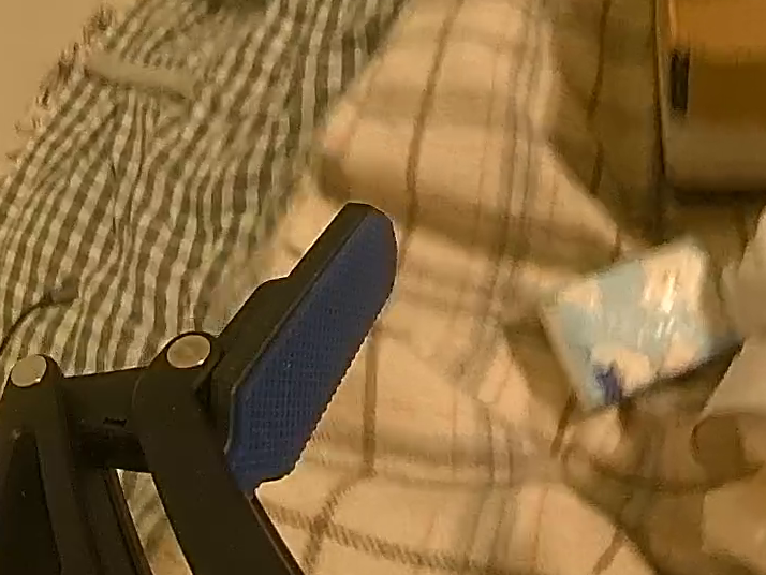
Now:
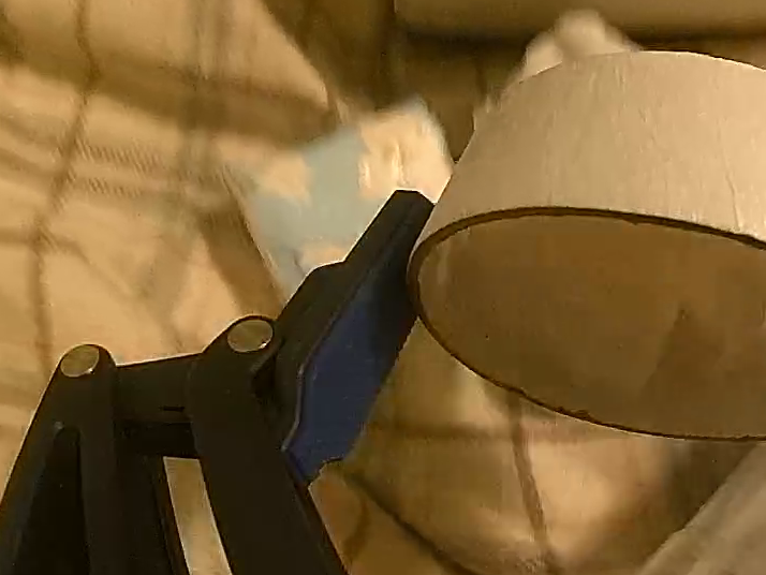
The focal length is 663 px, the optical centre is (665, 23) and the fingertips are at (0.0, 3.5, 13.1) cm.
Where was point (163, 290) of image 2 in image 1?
[472, 374]
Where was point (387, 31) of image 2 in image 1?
[660, 185]
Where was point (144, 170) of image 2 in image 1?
[458, 286]
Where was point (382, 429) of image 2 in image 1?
[641, 485]
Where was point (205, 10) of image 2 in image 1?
[515, 171]
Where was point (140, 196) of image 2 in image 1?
[455, 305]
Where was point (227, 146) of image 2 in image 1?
[529, 271]
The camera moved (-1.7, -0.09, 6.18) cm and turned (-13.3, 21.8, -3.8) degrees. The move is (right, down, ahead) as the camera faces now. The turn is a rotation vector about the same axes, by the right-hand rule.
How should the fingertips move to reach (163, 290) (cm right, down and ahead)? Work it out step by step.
Same point in image 1: (472, 374)
Lens distortion: too large to triangulate
Depth ≈ 14.6 cm
Right of the camera ≈ -15.3 cm
Down from the camera ≈ 8.1 cm
Offset = (right, down, depth) - fingertips = (-15.3, 8.1, 14.6) - (0.0, 3.5, 13.1) = (-15.3, 4.6, 1.5) cm
Between the fingers? no
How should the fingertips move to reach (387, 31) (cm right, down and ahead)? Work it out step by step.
Same point in image 1: (660, 185)
Lens distortion: too large to triangulate
Depth ≈ 25.7 cm
Right of the camera ≈ -11.5 cm
Down from the camera ≈ 0.3 cm
Offset = (right, down, depth) - fingertips = (-11.5, 0.3, 25.7) - (0.0, 3.5, 13.1) = (-11.5, -3.2, 12.6) cm
Between the fingers? no
